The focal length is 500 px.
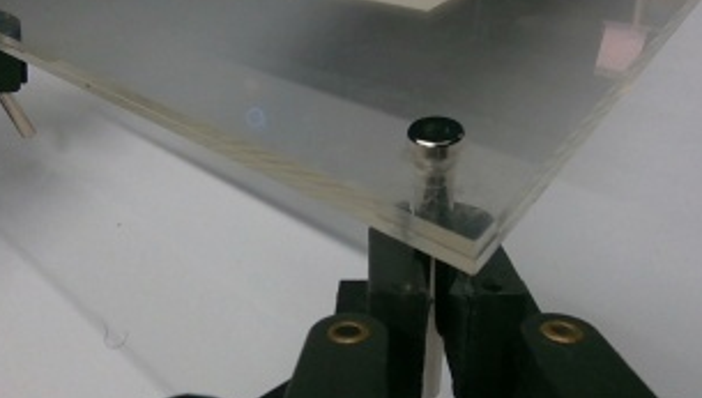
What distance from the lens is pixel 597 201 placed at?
15.8 centimetres

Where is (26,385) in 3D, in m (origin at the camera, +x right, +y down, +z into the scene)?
(-0.105, 0.061, 0.165)

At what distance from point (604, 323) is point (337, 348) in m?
0.099

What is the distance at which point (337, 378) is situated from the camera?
0.198 feet

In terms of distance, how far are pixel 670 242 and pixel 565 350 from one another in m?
0.104

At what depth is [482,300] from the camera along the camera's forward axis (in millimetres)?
71

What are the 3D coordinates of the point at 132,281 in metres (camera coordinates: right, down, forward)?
(-0.078, 0.030, 0.183)

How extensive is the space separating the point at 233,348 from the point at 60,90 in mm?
209

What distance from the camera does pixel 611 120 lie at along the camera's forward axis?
0.586 ft

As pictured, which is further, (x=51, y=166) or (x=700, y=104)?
(x=51, y=166)

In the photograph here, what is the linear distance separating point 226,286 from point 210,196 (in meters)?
0.045

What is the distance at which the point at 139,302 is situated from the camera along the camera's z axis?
17.7cm

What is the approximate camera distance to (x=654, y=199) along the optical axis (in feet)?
0.504

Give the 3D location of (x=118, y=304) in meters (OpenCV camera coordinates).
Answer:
(-0.081, 0.037, 0.178)

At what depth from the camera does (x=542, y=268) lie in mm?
148

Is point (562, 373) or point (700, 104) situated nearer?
point (562, 373)

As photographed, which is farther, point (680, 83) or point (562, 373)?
point (680, 83)

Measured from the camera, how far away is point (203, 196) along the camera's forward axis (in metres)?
0.204

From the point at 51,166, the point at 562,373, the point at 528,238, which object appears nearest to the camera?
the point at 562,373

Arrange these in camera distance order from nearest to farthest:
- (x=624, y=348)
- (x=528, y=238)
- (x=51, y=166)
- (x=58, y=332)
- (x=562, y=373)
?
(x=562, y=373)
(x=624, y=348)
(x=528, y=238)
(x=58, y=332)
(x=51, y=166)

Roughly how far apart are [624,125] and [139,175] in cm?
19.6

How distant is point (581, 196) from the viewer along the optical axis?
161mm

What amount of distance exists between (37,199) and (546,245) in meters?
0.213
